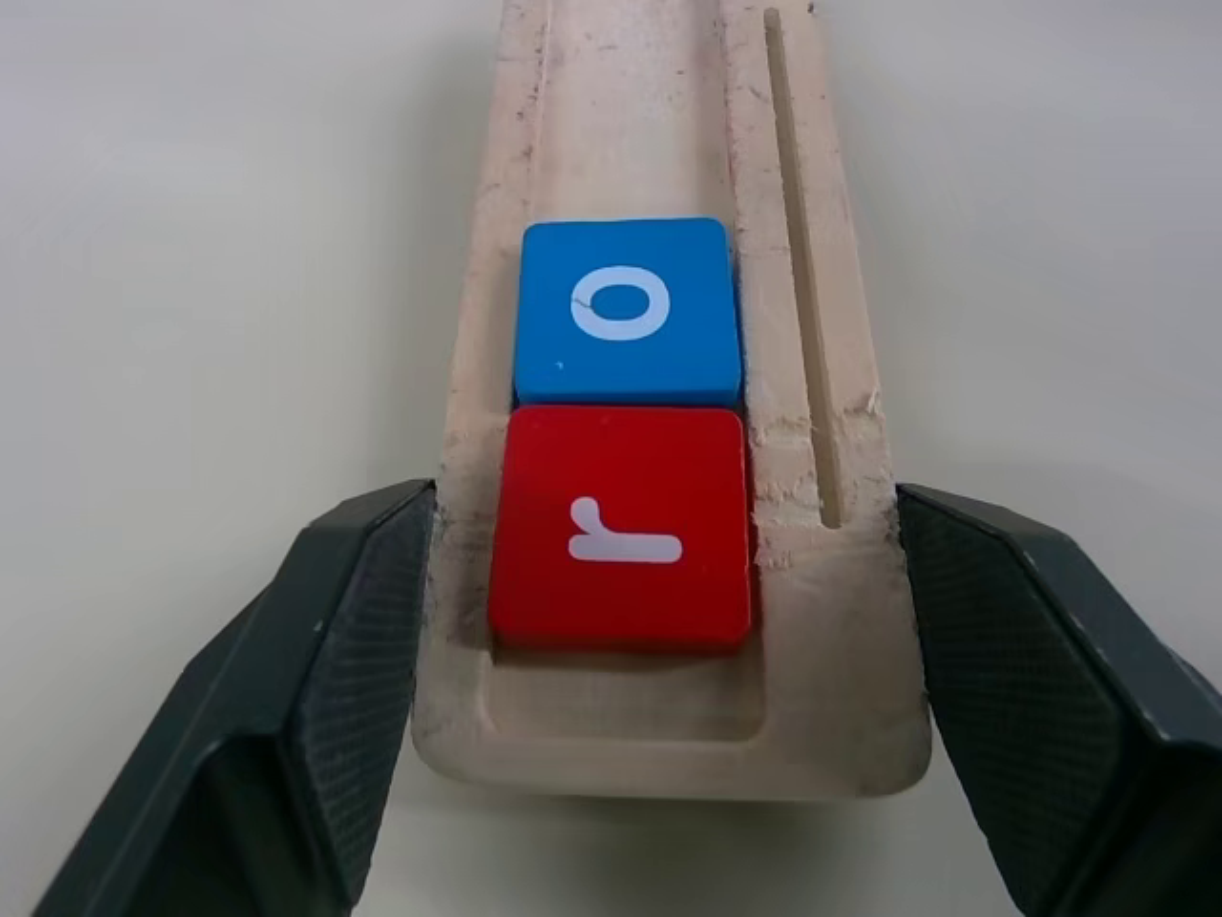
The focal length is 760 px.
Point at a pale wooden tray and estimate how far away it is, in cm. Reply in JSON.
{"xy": [634, 106], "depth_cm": 13.4}
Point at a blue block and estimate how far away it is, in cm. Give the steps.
Location: (625, 304)
Opposite edges: (520, 311), (734, 311)
Apparent size = 734 − 520 = 214 px
True size ≈ 3.0 cm
Depth = focal length × true size / apparent size = 760 × 3.0 / 214 = 10.7 cm
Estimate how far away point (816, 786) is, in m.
0.083
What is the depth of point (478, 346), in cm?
11.1
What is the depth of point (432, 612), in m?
0.094
